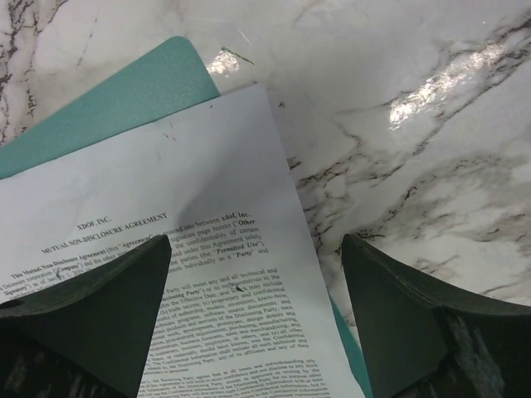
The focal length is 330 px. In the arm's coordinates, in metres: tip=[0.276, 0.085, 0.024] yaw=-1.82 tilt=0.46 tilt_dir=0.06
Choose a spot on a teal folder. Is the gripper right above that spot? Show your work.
Teal folder: at (168, 80)
Spot straight below the gripper: (258, 232)
Gap right in the picture ~ -0.034 m
Gap up in the picture ~ 0.070 m
Picture right, in the arm's axes = (cos(yaw), sin(yaw)) = (cos(-1.82), sin(-1.82)) = (-0.247, -0.969)
Picture up, in the arm's axes = (-sin(yaw), cos(yaw)) = (0.969, -0.247)
Move = gap right * picture right + gap up * picture up = -0.034 * (-0.247, -0.969) + 0.070 * (0.969, -0.247) = (0.076, 0.016) m
Target = tip + move = (0.276, 0.085) + (0.076, 0.016) = (0.352, 0.101) m
Distance to move = sqrt(0.076**2 + 0.016**2) = 0.078 m
Lined up (within 0.02 m)? 0.078 >= 0.02, so no
